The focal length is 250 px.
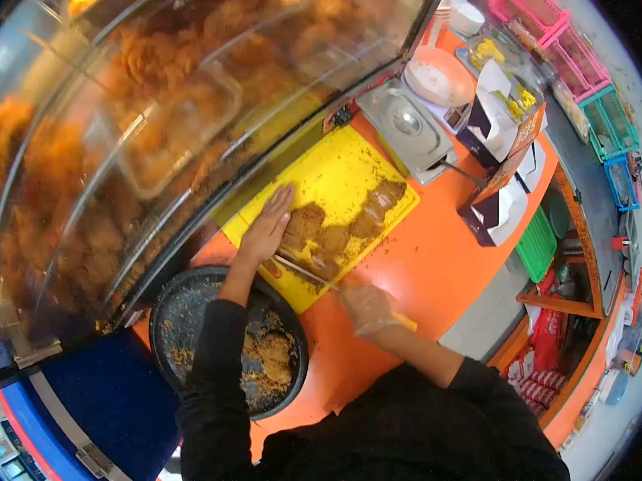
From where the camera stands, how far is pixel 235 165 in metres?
0.356

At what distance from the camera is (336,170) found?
1.582 ft

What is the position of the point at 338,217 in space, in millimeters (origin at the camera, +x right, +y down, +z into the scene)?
(33, -46, 477)

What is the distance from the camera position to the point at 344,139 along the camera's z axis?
1.599 ft

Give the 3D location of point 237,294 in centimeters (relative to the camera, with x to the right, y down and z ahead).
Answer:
(-12.9, 8.3, 36.1)

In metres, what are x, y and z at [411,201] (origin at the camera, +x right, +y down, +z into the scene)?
(0.189, -0.081, 0.487)

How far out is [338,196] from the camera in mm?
479

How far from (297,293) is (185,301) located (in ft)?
0.790

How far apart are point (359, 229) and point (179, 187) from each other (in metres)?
0.314

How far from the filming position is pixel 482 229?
447 millimetres

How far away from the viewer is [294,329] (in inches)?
17.49

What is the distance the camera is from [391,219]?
0.481 m

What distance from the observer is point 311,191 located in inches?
18.98

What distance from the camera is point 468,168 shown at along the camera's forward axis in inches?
18.86
